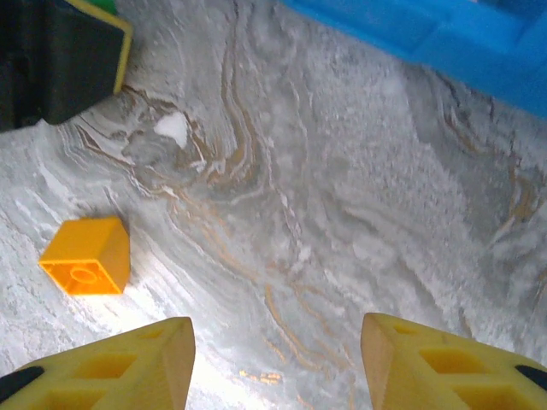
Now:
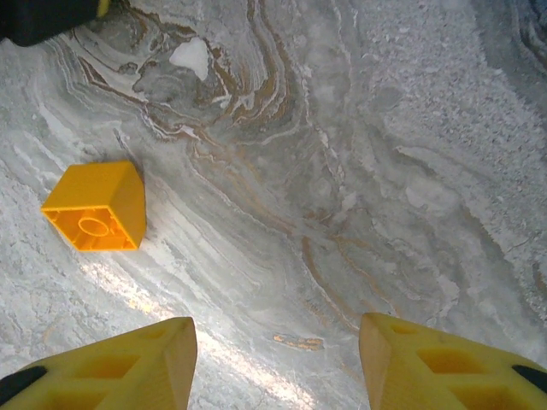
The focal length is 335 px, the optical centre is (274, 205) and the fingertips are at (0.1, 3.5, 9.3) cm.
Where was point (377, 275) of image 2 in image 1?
[328, 318]
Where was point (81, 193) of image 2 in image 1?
[74, 247]
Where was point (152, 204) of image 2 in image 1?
[135, 253]
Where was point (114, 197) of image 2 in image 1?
[102, 252]
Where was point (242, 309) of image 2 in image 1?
[212, 347]
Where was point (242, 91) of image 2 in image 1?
[215, 158]
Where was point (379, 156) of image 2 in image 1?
[331, 216]
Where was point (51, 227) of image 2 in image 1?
[46, 274]
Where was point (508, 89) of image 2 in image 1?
[435, 162]
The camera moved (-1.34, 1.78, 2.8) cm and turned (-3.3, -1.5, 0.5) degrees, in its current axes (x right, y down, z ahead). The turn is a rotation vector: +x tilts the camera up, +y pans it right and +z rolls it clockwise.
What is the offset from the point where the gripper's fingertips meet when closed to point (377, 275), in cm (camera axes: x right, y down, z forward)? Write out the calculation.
In image 1: (328, 318)
Lens distortion: small
Without the rotation = (328, 318) rotated by (3.3, 1.5, -0.5) degrees = (337, 297)
Parallax in x = 337 - 377 = -40 px
Pixels from centre = 337 - 274 = 63 px
Depth = (focal length * move right - pixels from centre * move ahead) / parallax = (335 * (-1.34) - 63 * 2.8) / (-40) = (-448.9 - 176.4) / (-40) = -625.3 / (-40) = 15.6 cm
Right of the camera = (x - centre x) * depth / focal length = (377 - 274) * 15.6 / 335 = 4.8 cm
Down from the camera = (y - centre y) * depth / focal length = (275 - 205) * 15.6 / 335 = 3.3 cm
Offset = (right, down, depth) - fingertips = (4.8, 3.3, 15.6) - (0.1, 3.5, 9.3) = (4.7, -0.2, 6.3) cm
Would closing now pinch that exact spot? no
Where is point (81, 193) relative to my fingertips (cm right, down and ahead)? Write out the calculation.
In image 1: (74, 247)
Lens distortion: small
Without the rotation = (74, 247) rotated by (3.3, 1.5, -0.5) degrees = (87, 229)
Parallax in y = 229 - 193 = 36 px
Pixels from centre = 229 - 205 = 24 px
Depth = (focal length * move down - pixels from centre * move ahead) / parallax = (335 * 1.78 - 24 * 2.8) / 36 = (596.3 - 67.2) / 36 = 529.1 / 36 = 14.7 cm
Right of the camera = (x - centre x) * depth / focal length = (81 - 274) * 14.7 / 335 = -8.5 cm
Down from the camera = (y - centre y) * depth / focal length = (193 - 205) * 14.7 / 335 = -0.5 cm
Offset = (right, down, depth) - fingertips = (-8.5, -0.5, 14.7) - (0.1, 3.5, 9.3) = (-8.6, -4.0, 5.4) cm
Would closing now pinch that exact spot? no
